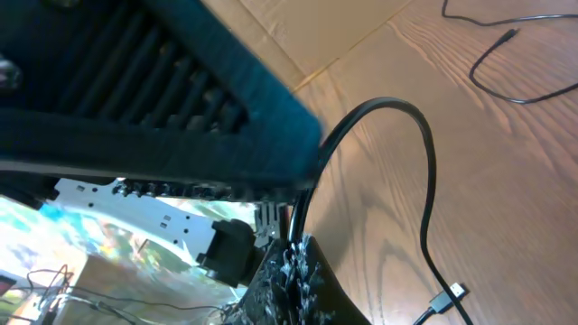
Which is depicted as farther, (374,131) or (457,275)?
(374,131)

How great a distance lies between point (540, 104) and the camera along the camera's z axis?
0.38 meters

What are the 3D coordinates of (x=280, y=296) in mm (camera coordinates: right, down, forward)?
(-1, 29, 63)

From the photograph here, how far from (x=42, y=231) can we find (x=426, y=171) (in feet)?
5.11

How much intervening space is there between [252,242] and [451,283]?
0.862 ft

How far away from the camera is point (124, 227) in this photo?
36.4 cm

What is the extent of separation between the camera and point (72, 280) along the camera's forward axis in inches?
58.96

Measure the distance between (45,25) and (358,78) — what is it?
708 millimetres

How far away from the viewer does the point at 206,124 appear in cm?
5.6

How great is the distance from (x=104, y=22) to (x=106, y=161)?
30 mm

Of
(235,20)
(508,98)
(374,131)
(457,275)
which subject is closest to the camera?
(457,275)

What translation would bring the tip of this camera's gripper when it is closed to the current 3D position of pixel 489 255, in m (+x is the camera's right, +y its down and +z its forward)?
(0.229, 0.071, 0.232)

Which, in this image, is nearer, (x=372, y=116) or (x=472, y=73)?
(x=472, y=73)

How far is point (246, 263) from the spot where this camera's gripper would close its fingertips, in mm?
355

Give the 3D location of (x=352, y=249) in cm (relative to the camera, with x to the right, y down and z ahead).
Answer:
(10.2, 13.6, 44.9)

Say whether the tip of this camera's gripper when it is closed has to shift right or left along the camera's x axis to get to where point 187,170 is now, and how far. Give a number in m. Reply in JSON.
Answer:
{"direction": "left", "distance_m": 0.019}

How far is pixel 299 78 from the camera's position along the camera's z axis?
873 millimetres

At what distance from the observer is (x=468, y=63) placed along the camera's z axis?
1.655 feet

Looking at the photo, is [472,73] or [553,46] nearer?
[553,46]

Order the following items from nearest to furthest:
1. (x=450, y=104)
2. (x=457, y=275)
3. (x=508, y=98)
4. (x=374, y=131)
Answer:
(x=457, y=275)
(x=508, y=98)
(x=450, y=104)
(x=374, y=131)

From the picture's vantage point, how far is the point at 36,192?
1.070 feet

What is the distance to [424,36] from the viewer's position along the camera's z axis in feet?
2.06

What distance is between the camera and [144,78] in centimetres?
5.9

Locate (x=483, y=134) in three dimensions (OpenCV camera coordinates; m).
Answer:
(0.280, -0.037, 0.412)

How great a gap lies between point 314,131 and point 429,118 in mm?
498

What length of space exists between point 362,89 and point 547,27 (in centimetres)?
32.1

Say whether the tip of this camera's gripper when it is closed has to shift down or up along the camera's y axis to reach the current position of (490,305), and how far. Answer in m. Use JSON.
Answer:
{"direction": "down", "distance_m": 0.115}
